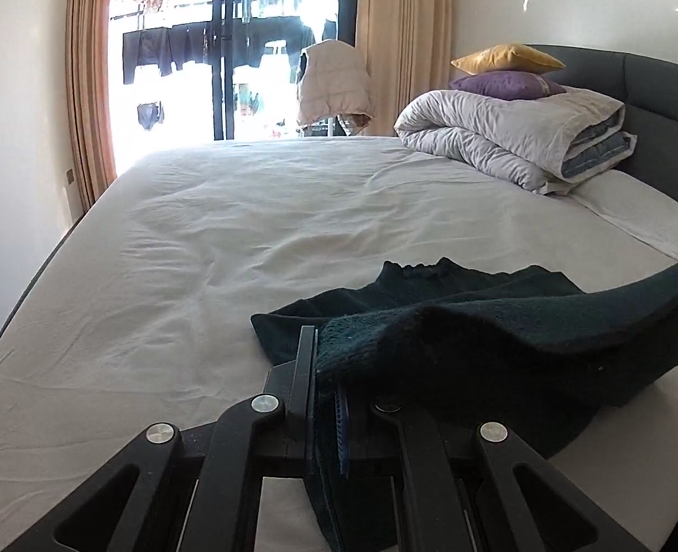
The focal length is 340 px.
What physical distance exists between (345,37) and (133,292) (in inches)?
95.51

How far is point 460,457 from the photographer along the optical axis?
0.07 m

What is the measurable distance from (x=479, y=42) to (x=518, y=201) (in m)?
1.85

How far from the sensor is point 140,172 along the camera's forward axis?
35.65 inches

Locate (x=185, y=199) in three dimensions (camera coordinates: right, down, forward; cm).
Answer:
(-35.8, -17.4, 71.9)

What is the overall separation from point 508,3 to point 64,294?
2653 millimetres

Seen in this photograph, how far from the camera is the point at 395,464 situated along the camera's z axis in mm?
69

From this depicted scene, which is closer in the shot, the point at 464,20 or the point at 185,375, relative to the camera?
the point at 185,375

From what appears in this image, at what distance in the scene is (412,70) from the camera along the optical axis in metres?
2.12

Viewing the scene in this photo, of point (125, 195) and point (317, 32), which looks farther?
point (317, 32)

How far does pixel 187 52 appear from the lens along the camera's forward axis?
2644mm

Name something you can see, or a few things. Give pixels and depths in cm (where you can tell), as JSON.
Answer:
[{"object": "white bed sheet", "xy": [225, 267], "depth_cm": 48.7}, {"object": "dark green knitted sweater", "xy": [527, 334]}]

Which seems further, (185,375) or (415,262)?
(415,262)

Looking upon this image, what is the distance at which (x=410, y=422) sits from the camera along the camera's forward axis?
7.6cm

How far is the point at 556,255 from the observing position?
23.58 inches

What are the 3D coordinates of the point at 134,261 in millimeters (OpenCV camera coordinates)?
(-327, -17, 473)

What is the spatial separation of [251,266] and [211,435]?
1.450ft

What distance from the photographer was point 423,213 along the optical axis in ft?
2.40
